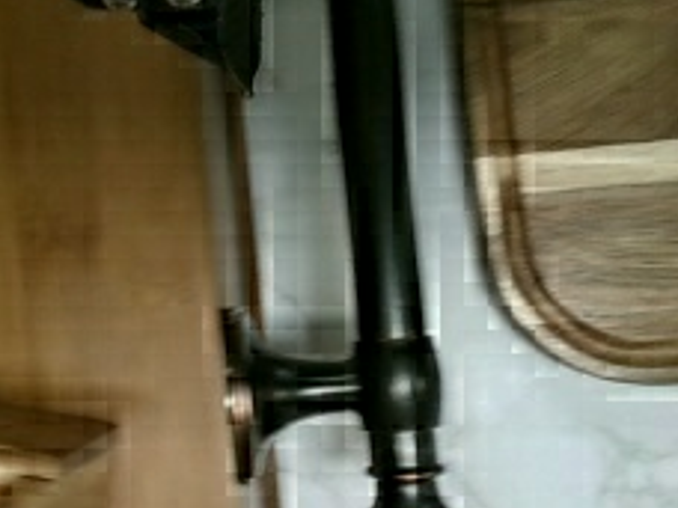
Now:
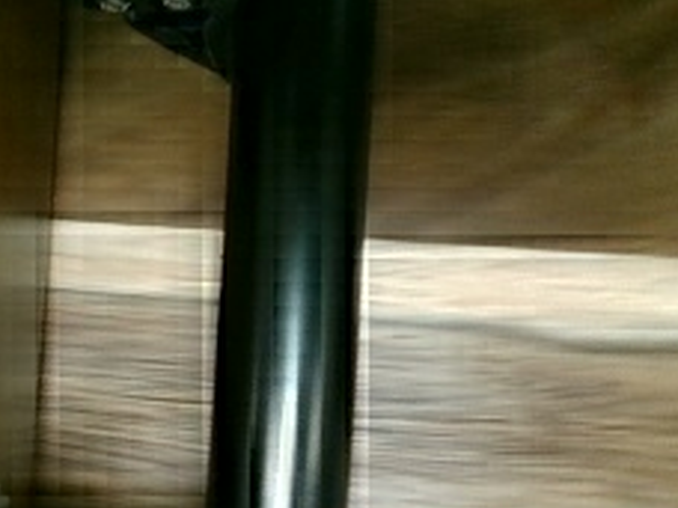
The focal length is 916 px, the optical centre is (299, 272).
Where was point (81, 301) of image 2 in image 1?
[621, 191]
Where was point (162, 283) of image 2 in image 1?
[667, 173]
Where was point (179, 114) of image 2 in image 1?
[662, 72]
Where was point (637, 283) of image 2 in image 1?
out of view
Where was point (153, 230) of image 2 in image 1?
[656, 143]
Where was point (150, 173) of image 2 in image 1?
[649, 110]
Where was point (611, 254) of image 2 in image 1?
out of view
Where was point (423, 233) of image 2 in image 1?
out of view
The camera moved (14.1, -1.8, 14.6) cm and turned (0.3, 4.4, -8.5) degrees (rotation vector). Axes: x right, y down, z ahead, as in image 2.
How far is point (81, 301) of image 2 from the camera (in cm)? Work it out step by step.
In image 1: (621, 191)
Lens distortion: small
Without the rotation = (621, 191) rotated by (-0.3, -4.4, 8.5) degrees = (552, 240)
Shift in x = 552 - 81 = 471 px
Pixels from centre = 552 - 299 = 253 px
Depth = (focal length * move right - pixels from centre * move ahead) / shift = (916 * 14.1 - 253 * 14.6) / 471 = (12915.6 - 3693.8) / 471 = 9221.8 / 471 = 19.6 cm
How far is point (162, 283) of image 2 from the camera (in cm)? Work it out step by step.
In image 1: (667, 173)
Lens distortion: small
Without the rotation = (667, 173) rotated by (-0.3, -4.4, 8.5) degrees = (598, 229)
Shift in x = 598 - 162 = 436 px
Pixels from centre = 598 - 299 = 299 px
Depth = (focal length * move right - pixels from centre * move ahead) / shift = (916 * 14.1 - 299 * 14.6) / 436 = (12915.6 - 4365.4) / 436 = 8550.2 / 436 = 19.6 cm
